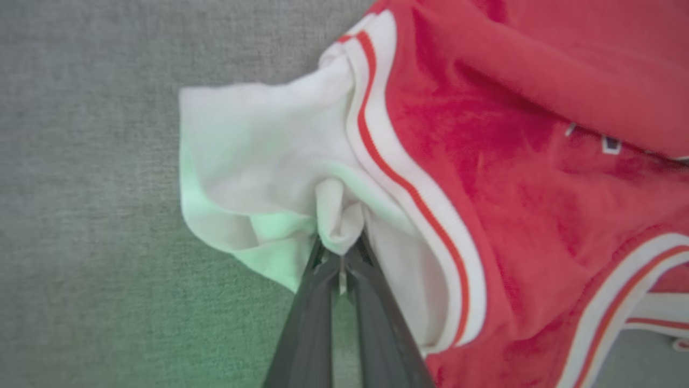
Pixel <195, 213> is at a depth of 9cm.
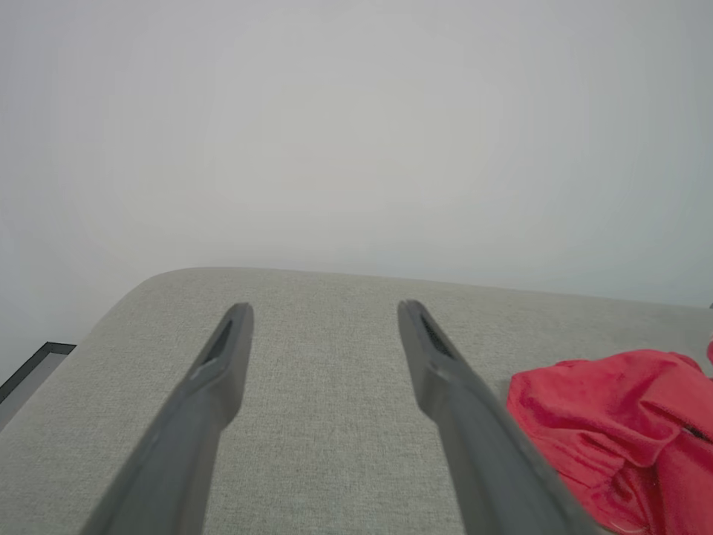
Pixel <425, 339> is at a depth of 8cm.
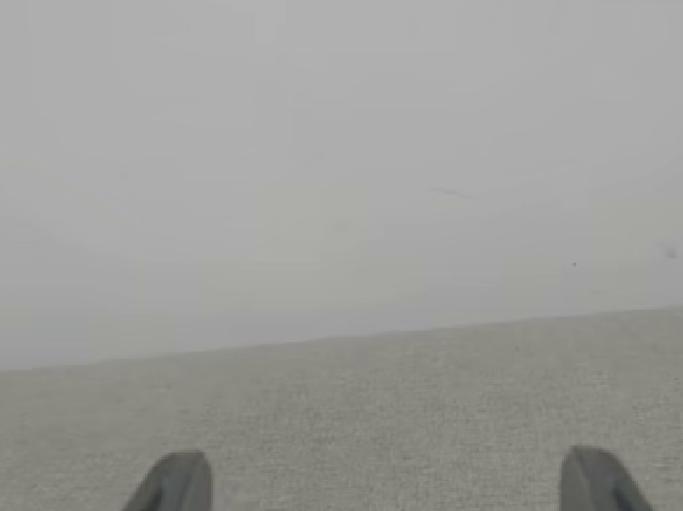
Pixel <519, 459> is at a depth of 34cm.
